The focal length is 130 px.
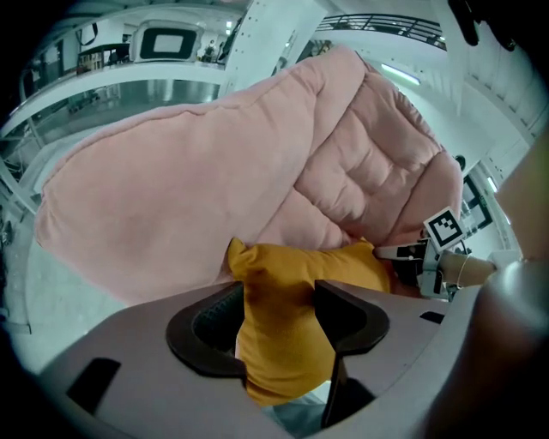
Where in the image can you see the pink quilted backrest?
(215, 172)

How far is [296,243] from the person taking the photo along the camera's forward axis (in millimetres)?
250

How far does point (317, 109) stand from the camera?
0.765 feet

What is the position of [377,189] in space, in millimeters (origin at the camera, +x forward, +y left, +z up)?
(341, -316, 88)

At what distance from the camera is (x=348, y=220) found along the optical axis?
1.185 feet

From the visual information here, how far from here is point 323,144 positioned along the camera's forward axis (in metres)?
0.316

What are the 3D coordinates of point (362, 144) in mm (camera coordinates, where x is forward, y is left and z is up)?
(306, -249, 213)

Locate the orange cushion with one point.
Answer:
[292,267]

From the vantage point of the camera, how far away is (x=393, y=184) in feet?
1.044

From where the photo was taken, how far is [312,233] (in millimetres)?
291

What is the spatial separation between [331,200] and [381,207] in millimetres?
174

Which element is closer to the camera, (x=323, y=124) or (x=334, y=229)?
(x=323, y=124)

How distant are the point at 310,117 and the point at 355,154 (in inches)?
7.40

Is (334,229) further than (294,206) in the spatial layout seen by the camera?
Yes

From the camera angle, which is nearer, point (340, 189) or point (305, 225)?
point (305, 225)

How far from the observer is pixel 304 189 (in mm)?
336

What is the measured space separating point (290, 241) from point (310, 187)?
0.167m

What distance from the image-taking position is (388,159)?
0.318 meters

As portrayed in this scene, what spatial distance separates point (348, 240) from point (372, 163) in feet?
0.810
